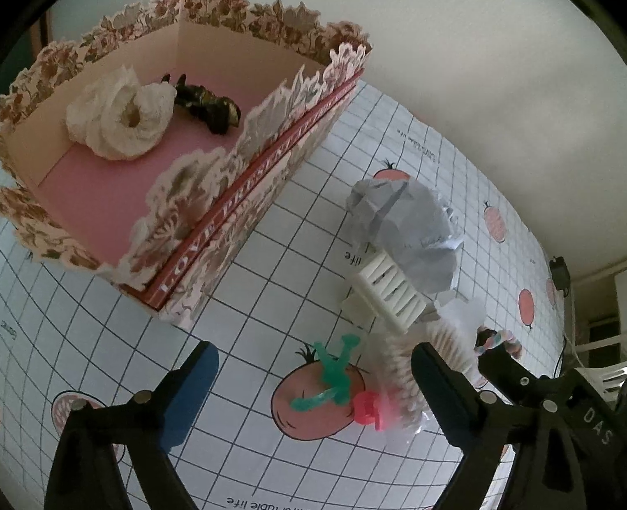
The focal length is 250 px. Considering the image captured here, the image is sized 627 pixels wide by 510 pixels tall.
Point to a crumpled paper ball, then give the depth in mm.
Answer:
(409, 231), 151 mm

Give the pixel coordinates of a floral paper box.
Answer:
(216, 222)

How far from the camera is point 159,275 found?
71 millimetres

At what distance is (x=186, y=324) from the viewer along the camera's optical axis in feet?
0.475

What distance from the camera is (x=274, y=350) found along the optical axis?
0.536ft

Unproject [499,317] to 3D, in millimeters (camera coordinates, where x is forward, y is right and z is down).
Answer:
(261, 247, 76)

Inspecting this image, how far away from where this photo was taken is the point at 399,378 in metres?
0.146

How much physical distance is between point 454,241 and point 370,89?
1.005 feet

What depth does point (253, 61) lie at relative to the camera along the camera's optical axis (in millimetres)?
196

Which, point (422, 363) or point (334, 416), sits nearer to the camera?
point (422, 363)

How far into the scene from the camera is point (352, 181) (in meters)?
0.239

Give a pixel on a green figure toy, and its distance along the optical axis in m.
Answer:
[335,375], 0.169 m

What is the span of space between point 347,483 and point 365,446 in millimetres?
38

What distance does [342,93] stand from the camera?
5.95 inches

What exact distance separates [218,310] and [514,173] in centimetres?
56.2

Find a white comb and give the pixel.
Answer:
(390, 290)

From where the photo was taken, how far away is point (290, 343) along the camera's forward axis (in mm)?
169

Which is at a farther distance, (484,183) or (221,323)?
(484,183)

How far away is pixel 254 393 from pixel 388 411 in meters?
0.092

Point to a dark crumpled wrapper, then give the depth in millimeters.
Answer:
[205, 103], 180 millimeters

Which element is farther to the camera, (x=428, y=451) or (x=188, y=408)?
(x=428, y=451)

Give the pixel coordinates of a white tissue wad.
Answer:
(117,115)

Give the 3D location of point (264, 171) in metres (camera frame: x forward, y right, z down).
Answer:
(0.114, -0.023, -0.040)
